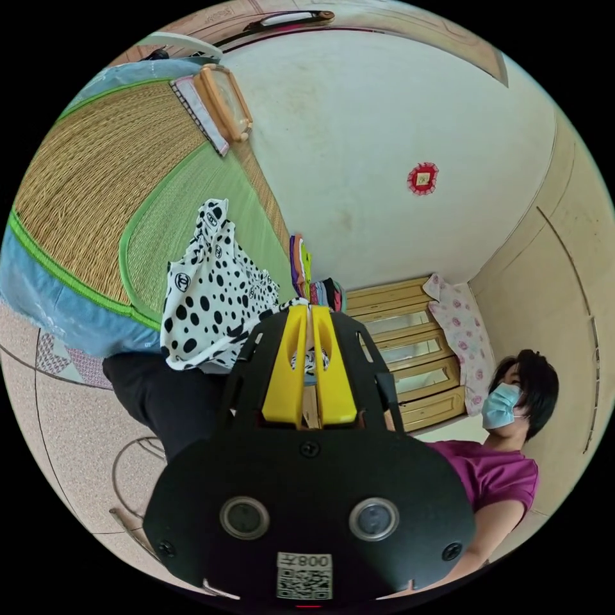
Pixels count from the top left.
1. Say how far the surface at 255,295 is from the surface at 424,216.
Approximately 2098 millimeters.
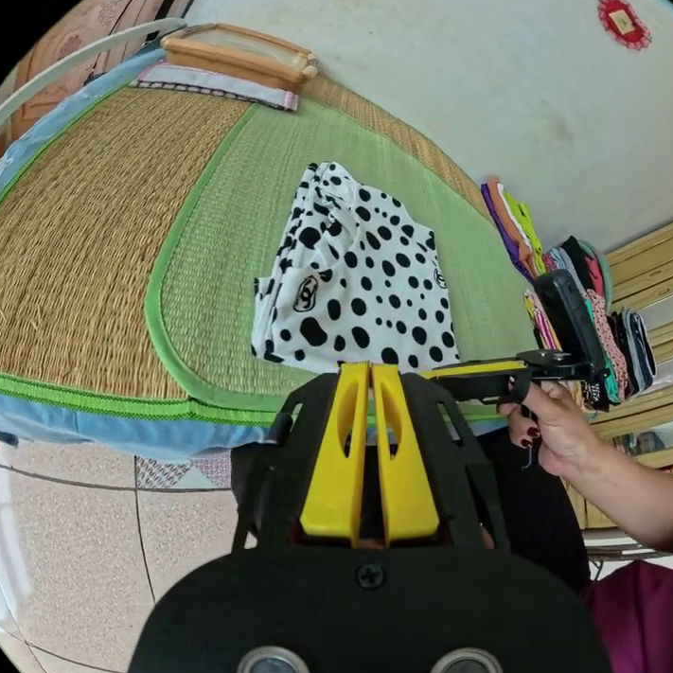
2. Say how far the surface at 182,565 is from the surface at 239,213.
Approximately 1154 millimeters.
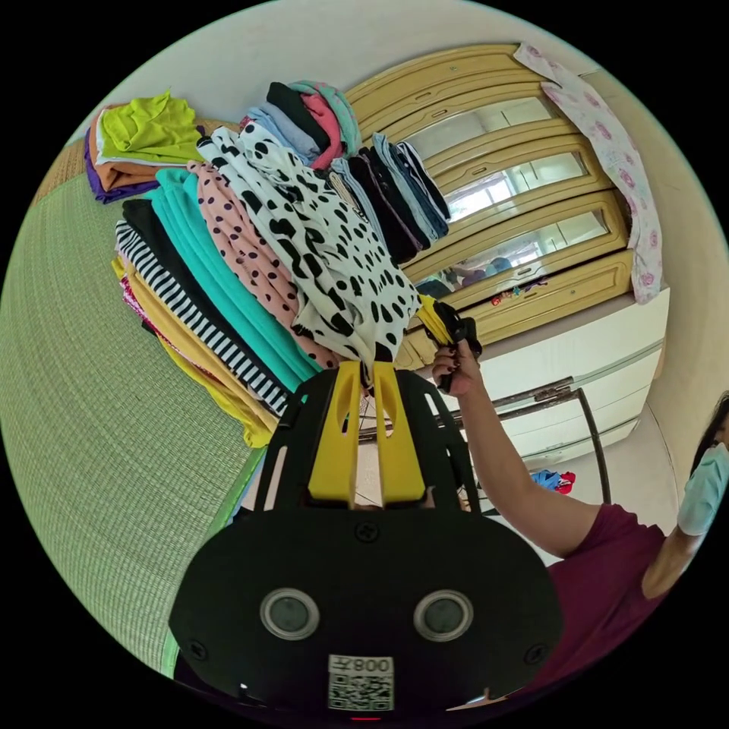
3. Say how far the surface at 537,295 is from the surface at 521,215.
Approximately 652 millimeters.
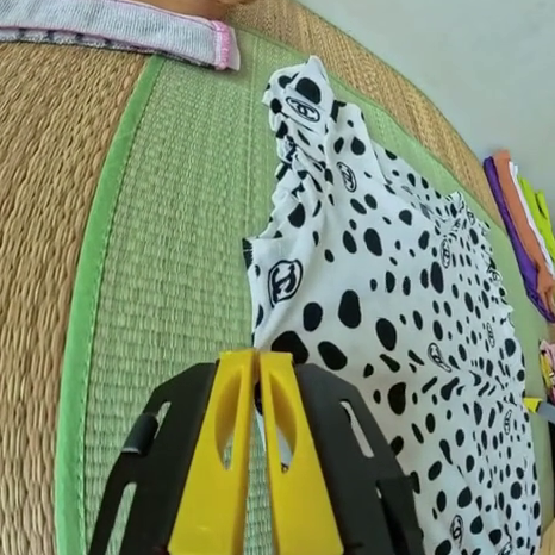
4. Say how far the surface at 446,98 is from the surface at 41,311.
Approximately 1380 millimeters.
